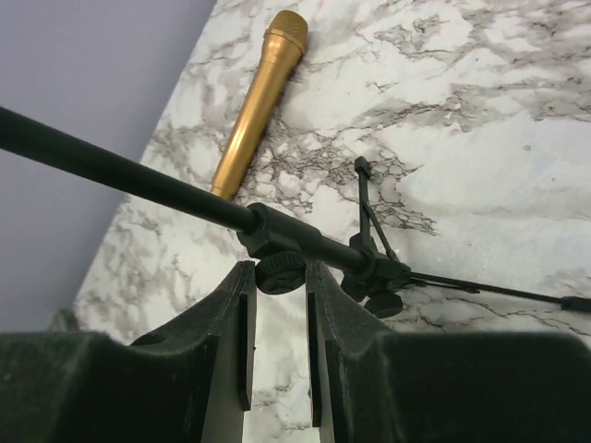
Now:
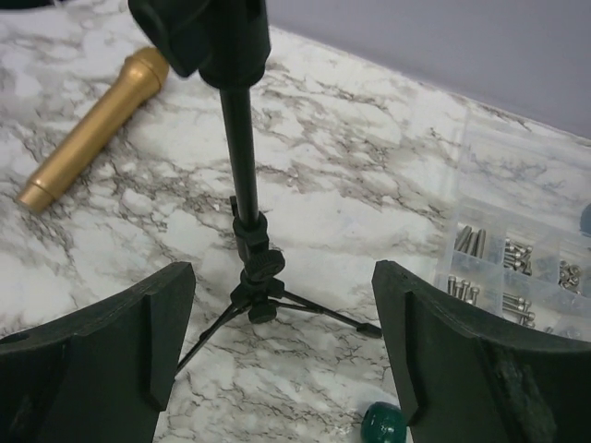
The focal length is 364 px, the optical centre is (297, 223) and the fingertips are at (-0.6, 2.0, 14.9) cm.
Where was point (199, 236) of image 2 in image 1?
[341, 213]
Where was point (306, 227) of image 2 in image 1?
[470, 183]
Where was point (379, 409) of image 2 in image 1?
out of view
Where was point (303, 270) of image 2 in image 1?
[462, 250]
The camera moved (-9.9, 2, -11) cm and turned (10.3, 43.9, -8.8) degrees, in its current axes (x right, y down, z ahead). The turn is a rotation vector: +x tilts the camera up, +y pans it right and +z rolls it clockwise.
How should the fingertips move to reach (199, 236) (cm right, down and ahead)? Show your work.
Same point in image 1: (341, 213)
Lens distortion: small
Without the rotation = (341, 213) rotated by (-10.3, -43.9, 8.8) degrees = (16, 270)
Disparity in x = 16 − 199 = -183 px
Pixels from centre = 16 − 297 = -281 px
Depth = (focal length × move right − pixels from centre × move ahead) ÷ disparity = (364 × (-9.9) − (-281) × (-11)) ÷ (-183) = (-3603.6 − 3091) ÷ (-183) = -6694.6 ÷ (-183) = 36.6 cm
Right of the camera = (x − centre x) × depth ÷ focal length = (199 − 297) × 36.6 ÷ 364 = -9.9 cm
Down from the camera = (y − centre y) × depth ÷ focal length = (236 − 223) × 36.6 ÷ 364 = 1.3 cm
From the fingertips = (right, down, depth) − fingertips = (-9.9, 1.3, 36.6) − (-0.6, 2.0, 14.9) = (-9.3, -0.7, 21.7) cm
Between the fingers? no
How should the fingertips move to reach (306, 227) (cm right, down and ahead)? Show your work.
Same point in image 1: (470, 183)
Lens distortion: small
Without the rotation = (470, 183) rotated by (-10.3, -43.9, 8.8) degrees = (174, 256)
Disparity in x = 174 − 306 = -132 px
Pixels from centre = 174 − 297 = -123 px
Depth = (focal length × move right − pixels from centre × move ahead) ÷ disparity = (364 × (-9.9) − (-123) × (-11)) ÷ (-132) = (-3603.6 − 1353) ÷ (-132) = -4956.6 ÷ (-132) = 37.6 cm
Right of the camera = (x − centre x) × depth ÷ focal length = (306 − 297) × 37.6 ÷ 364 = 0.9 cm
Down from the camera = (y − centre y) × depth ÷ focal length = (227 − 223) × 37.6 ÷ 364 = 0.4 cm
From the fingertips = (right, down, depth) − fingertips = (0.9, 0.4, 37.6) − (-0.6, 2.0, 14.9) = (1.5, -1.6, 22.7) cm
Between the fingers? no
